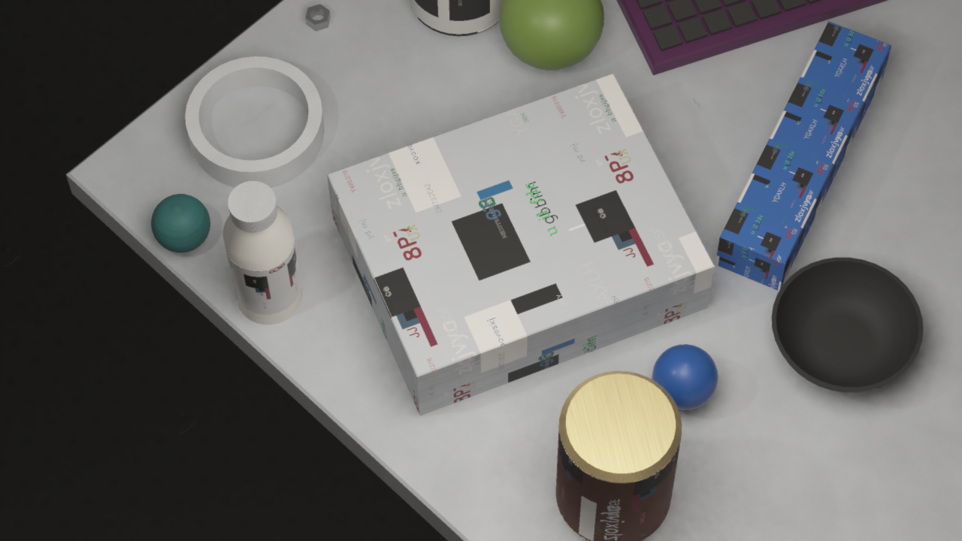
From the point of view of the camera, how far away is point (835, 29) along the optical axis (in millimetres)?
1624

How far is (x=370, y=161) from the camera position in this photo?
155.2cm

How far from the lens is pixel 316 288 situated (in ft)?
5.165

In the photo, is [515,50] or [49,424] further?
[49,424]

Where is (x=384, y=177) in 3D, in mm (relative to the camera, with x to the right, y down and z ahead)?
(-64, -61, 1546)

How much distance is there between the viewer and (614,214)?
1.531 m

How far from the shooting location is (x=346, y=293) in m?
1.572

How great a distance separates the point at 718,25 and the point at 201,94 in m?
0.367

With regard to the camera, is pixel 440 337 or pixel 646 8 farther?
pixel 646 8

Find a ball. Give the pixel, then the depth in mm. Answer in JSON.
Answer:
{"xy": [180, 223], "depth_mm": 1556}

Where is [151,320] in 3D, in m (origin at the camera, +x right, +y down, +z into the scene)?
(-0.349, 0.053, 2.474)

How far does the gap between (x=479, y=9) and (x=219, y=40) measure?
104.8cm

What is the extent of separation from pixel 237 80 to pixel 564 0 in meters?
0.237

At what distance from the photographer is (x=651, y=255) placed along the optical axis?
1.517 meters

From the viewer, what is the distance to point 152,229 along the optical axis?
157.1cm

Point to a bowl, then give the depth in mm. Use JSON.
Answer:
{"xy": [847, 324], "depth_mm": 1553}

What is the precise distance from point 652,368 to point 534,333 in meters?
0.098

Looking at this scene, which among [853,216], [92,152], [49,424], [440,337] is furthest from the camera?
[92,152]

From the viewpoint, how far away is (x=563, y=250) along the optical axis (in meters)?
1.519
